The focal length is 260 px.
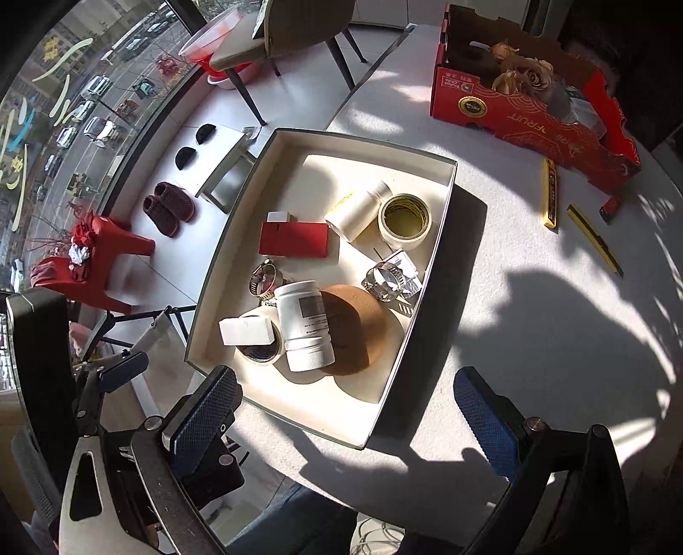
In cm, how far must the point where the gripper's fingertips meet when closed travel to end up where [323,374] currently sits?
13.1

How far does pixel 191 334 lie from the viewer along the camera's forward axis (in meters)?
0.245

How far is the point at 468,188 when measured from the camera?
9.94 inches

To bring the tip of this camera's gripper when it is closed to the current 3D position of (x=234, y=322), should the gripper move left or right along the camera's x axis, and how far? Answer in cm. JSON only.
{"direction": "left", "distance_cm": 9.8}

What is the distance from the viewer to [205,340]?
0.887 ft

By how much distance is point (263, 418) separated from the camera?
0.838ft

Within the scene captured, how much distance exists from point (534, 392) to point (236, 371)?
0.328 meters

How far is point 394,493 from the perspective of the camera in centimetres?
22.5

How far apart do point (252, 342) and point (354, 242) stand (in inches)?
5.34

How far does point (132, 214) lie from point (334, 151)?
1.429m

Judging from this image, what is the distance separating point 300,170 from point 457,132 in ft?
0.658

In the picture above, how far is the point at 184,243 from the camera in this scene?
94.7 centimetres

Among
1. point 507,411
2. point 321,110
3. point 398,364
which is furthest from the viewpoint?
point 321,110

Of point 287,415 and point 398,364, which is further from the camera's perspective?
point 287,415

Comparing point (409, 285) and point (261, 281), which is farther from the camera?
point (261, 281)

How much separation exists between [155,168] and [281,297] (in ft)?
4.900

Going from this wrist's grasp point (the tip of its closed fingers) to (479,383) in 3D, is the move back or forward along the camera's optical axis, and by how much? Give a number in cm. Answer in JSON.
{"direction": "back", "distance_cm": 3.8}

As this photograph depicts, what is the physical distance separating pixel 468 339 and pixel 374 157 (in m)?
0.216

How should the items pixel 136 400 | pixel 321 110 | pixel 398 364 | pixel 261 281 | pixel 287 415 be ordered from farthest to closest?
pixel 321 110
pixel 136 400
pixel 261 281
pixel 287 415
pixel 398 364

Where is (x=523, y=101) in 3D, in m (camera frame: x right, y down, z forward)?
(0.187, -0.199, 0.173)

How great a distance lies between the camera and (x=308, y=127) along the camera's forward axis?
91.4 centimetres

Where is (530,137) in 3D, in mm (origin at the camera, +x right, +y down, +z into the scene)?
(226, -187, 219)

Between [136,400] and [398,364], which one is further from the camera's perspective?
[136,400]

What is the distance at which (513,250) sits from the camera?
0.776ft

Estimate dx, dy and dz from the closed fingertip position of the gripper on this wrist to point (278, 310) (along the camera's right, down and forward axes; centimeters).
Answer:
(-5.4, -2.1, 7.9)

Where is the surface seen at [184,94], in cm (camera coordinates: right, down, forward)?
(-90.5, -111.0, 96.5)

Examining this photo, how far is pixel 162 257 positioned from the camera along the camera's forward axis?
3.161ft
